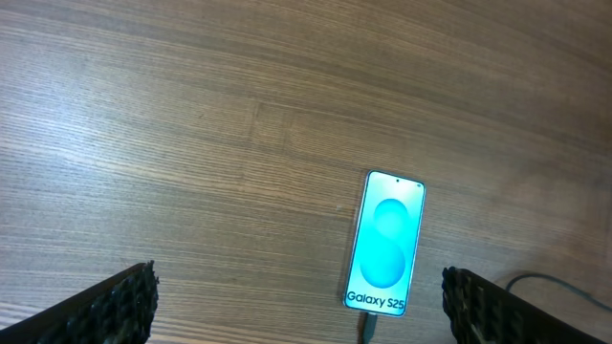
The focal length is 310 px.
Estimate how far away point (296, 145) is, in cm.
32.8
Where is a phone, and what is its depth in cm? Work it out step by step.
Location: (389, 216)
Endpoints: (374, 311), (396, 176)
Size in the image = √((396 - 374)² + (311 - 176)²) = 137 px
Real size ≈ 14.5 cm
Depth = focal length · real size / size in the image = 310 · 14.5 / 137 = 32.8 cm
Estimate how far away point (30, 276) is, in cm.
26.3
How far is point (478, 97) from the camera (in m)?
0.387
